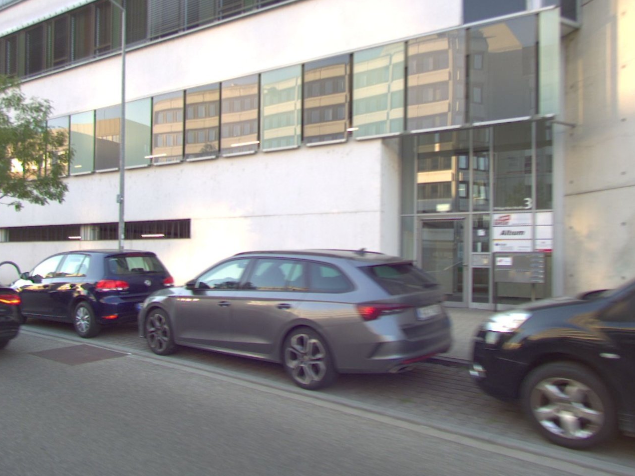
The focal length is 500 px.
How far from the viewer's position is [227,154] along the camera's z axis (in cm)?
1419

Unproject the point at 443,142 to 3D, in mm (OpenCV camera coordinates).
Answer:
(4224, -3116, 17157)

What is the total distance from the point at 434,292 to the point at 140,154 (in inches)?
510

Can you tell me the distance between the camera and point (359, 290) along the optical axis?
16.4 ft

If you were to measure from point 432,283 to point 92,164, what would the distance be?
15.0m

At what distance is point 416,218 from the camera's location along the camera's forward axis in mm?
14553

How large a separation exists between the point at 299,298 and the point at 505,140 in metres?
13.0

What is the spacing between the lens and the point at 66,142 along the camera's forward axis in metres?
12.6

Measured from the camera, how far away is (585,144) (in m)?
11.2

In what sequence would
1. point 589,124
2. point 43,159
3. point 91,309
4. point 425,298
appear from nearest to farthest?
point 425,298
point 91,309
point 589,124
point 43,159

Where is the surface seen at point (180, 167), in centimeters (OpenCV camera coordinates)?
(-420, -211, 1510)

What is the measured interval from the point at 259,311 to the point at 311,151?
8036 millimetres

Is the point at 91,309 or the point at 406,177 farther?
the point at 406,177

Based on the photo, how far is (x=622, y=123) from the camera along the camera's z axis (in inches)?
412

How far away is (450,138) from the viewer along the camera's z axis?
1703 centimetres

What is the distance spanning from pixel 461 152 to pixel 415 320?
388 inches

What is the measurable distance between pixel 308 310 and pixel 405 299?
38.9 inches

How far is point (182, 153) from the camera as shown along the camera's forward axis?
1498 centimetres

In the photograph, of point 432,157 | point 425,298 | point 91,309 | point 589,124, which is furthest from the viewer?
point 432,157

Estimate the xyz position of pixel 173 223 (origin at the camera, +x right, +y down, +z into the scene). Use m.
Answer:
(-4.76, -0.48, 16.21)

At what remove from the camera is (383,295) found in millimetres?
4926

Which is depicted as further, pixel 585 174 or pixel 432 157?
pixel 432 157

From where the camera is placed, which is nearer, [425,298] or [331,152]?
[425,298]
